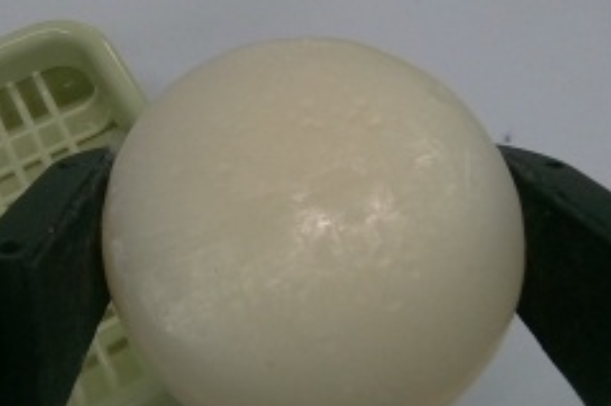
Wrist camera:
Q: How wide is the cream-coloured ball, so I know how far to open the claw, in centimetres? A rough figure will do. Don't use digits.
A: six centimetres
Q: Work out how far the cream-coloured ball is from the camera's viewpoint. I need it in centimetres. A rough figure will do. Don't use digits.
A: seven centimetres
